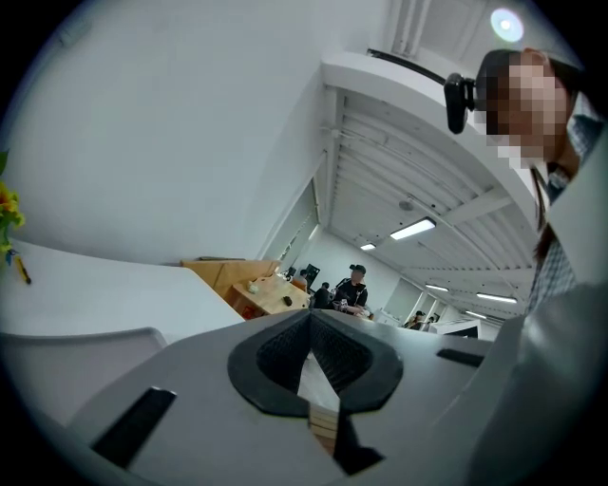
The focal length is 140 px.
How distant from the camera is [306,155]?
4.546ft

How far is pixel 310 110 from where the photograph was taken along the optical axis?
96.2 cm

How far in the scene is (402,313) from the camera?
3819 mm

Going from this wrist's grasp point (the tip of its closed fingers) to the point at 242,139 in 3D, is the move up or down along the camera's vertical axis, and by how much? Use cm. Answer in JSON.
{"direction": "up", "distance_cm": 60.9}

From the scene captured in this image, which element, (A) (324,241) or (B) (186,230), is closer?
(B) (186,230)

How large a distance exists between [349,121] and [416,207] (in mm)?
1603

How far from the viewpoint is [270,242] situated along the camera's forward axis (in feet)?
5.583

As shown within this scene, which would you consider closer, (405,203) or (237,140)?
(237,140)

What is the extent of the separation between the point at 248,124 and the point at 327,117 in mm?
1015

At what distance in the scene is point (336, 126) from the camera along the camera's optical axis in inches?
51.39

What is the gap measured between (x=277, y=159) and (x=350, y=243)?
3.802 m

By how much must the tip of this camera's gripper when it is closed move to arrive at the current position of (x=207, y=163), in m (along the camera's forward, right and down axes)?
(0.444, -0.482, -0.424)

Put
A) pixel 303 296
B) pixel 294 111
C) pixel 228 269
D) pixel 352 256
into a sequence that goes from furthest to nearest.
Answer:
pixel 352 256 → pixel 303 296 → pixel 228 269 → pixel 294 111

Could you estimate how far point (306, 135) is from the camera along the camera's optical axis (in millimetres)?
1156

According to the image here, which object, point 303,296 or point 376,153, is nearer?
point 376,153

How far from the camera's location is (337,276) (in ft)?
14.038

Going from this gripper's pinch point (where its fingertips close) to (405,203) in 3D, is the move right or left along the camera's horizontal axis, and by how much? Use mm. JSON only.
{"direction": "right", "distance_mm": 1194}

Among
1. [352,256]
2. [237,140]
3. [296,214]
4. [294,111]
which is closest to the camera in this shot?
[237,140]

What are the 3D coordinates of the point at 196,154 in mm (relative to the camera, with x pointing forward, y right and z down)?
(476, -483, -380)

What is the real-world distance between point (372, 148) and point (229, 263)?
6.535 ft

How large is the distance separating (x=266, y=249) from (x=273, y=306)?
0.683m

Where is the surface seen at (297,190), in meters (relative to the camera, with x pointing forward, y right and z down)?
(1.707, -0.113, -0.629)

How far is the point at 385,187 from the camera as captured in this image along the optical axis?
78.33 inches

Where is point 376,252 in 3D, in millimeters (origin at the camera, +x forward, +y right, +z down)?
(4364, 2254, 382)

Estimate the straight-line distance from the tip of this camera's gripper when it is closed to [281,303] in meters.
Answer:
1.599

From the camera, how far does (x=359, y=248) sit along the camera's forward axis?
4331mm

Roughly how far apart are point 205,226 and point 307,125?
1165 mm
